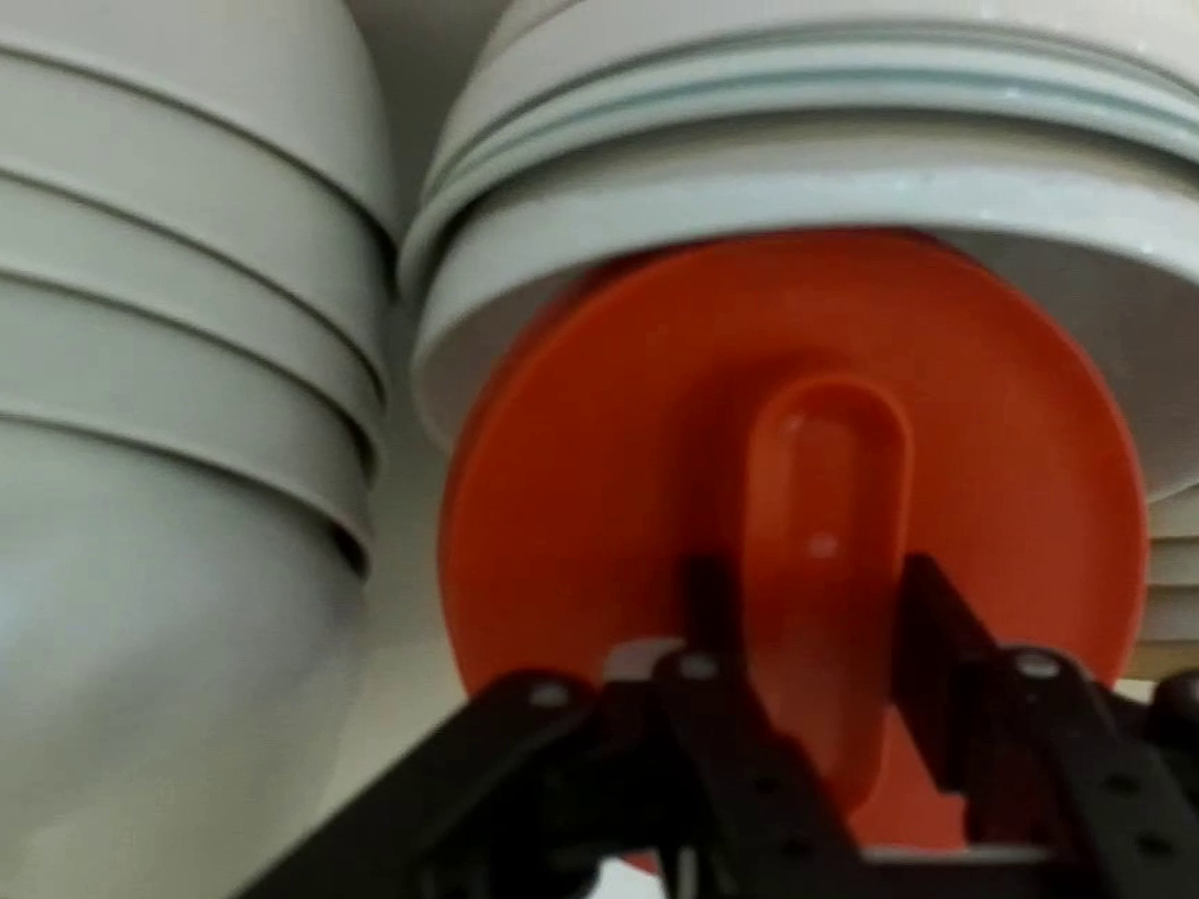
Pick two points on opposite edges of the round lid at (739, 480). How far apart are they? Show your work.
Physical size ≈ 12.0 cm
Edges: (490, 384), (1135, 633)
Size in pixels = √((1135 − 490)² + (633 − 384)²) = 691 px
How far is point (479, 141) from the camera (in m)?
0.176
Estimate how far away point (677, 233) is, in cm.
14.8
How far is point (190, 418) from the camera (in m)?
0.162
